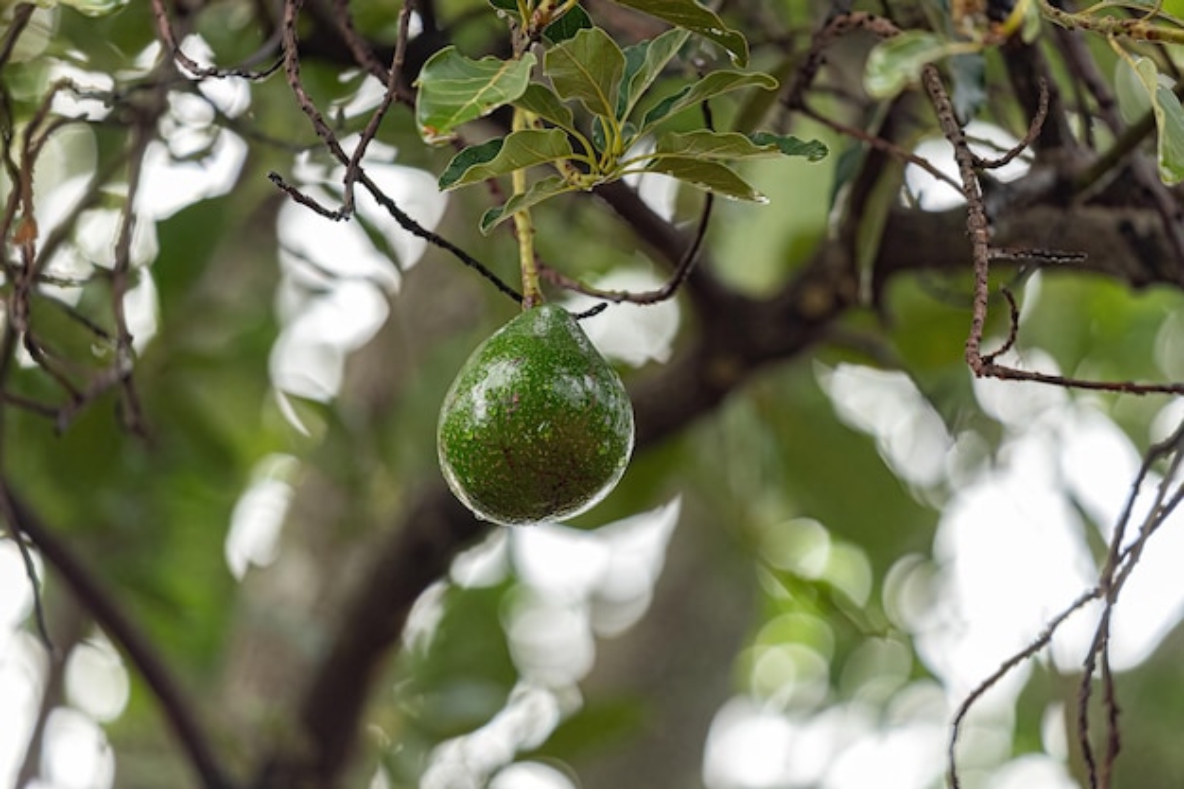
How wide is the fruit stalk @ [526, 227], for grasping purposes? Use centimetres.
Approx. 0.9cm
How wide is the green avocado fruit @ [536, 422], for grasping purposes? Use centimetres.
Approx. 9.2cm
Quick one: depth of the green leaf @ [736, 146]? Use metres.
Approx. 1.054m
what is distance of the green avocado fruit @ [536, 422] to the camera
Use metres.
Approx. 1.093m
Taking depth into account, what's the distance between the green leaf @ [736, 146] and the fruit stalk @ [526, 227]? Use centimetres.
Approx. 12.2cm
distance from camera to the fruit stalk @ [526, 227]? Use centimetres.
Approx. 112.0cm
